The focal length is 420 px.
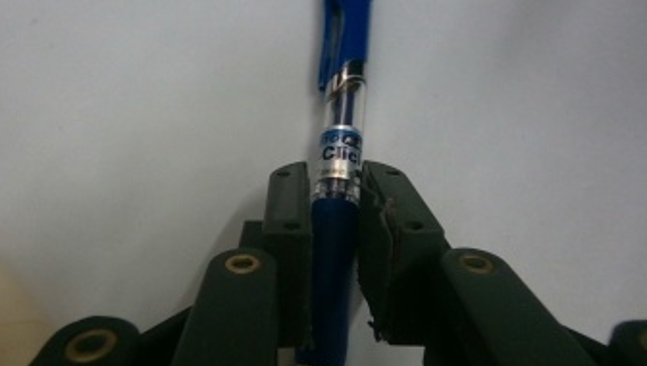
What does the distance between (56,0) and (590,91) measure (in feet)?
0.57

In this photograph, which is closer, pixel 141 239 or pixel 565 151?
pixel 141 239

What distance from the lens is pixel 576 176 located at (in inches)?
4.84

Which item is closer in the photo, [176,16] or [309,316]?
[309,316]

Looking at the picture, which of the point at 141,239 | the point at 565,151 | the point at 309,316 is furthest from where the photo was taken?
the point at 565,151

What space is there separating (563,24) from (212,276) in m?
0.14

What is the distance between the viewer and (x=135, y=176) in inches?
4.40

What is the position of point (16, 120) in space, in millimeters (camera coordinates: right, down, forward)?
(-89, -18, 115)

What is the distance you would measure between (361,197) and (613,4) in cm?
12.6

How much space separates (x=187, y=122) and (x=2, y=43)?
68 mm

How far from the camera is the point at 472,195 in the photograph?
118 mm

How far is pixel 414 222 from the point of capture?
0.07 m

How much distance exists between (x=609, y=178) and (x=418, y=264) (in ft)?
0.28

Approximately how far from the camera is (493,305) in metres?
0.06

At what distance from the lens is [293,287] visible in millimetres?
74

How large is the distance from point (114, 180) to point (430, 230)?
0.278ft

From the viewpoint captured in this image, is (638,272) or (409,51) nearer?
(638,272)

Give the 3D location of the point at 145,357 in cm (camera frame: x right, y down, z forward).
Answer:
(-2.6, 2.5, 5.8)

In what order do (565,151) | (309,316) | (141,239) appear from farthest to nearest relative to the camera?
(565,151), (141,239), (309,316)

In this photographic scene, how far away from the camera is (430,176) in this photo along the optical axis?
119mm

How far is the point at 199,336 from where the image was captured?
0.173 ft

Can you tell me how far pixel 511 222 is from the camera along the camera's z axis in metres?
0.12

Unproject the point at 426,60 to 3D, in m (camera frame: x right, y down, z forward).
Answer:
(0.032, -0.039, 0.135)
